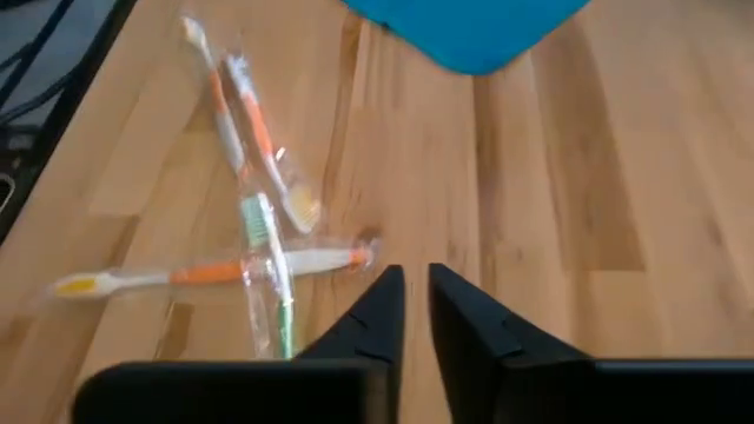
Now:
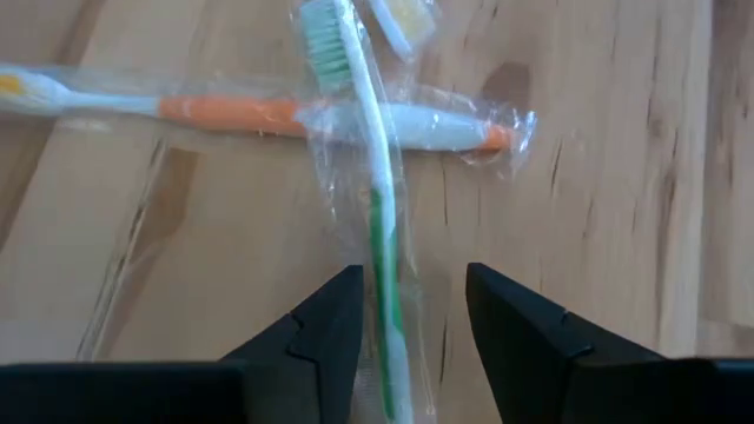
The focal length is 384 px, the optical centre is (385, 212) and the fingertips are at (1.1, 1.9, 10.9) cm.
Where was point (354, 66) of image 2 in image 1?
[269, 233]
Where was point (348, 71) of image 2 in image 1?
[266, 236]
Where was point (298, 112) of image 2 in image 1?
[245, 268]
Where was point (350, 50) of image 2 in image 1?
[268, 226]
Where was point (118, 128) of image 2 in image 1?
[146, 295]
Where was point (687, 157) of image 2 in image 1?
[471, 265]
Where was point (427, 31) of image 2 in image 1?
[317, 217]
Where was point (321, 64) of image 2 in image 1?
[252, 234]
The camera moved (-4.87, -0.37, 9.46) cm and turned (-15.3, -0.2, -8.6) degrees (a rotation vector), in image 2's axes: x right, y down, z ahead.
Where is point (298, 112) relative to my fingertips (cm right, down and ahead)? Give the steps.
Same point in image 1: (245, 268)
Lens distortion: small
Without the rotation = (245, 268) rotated by (15.3, 0.2, 8.6) degrees = (247, 144)
Shift in x = 247 - 298 = -51 px
Pixels from centre = 247 - 385 = -138 px
Depth = (focal length * move right - pixels from centre * move ahead) / shift = (384 * (-4.87) - (-138) * 9.46) / (-51) = (-1870.08 - (-1305.48)) / (-51) = -564.6 / (-51) = 11.1 cm
Right of the camera = (x - centre x) * depth / focal length = (298 - 385) * 11.1 / 384 = -2.5 cm
Down from the camera = (y - centre y) * depth / focal length = (112 - 212) * 11.1 / 384 = -2.9 cm
From the fingertips = (right, down, depth) - fingertips = (-2.5, -2.9, 11.1) - (1.1, 1.9, 10.9) = (-3.6, -4.8, 0.2) cm
Would the fingertips close on that exact spot? no
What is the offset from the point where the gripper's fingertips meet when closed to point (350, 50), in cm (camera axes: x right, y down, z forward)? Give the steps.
Same point in image 1: (268, 226)
Lens distortion: small
Without the rotation = (268, 226) rotated by (15.3, 0.2, 8.6) degrees = (273, 104)
Shift in x = 273 - 350 = -77 px
Pixels from centre = 273 - 385 = -112 px
Depth = (focal length * move right - pixels from centre * move ahead) / shift = (384 * (-4.87) - (-112) * 9.46) / (-77) = (-1870.08 - (-1059.52)) / (-77) = -810.56 / (-77) = 10.5 cm
Right of the camera = (x - centre x) * depth / focal length = (350 - 385) * 10.5 / 384 = -1.0 cm
Down from the camera = (y - centre y) * depth / focal length = (50 - 212) * 10.5 / 384 = -4.4 cm
From the fingertips = (right, down, depth) - fingertips = (-1.0, -4.4, 10.5) - (1.1, 1.9, 10.9) = (-2.1, -6.3, -0.4) cm
Would the fingertips close on that exact spot? no
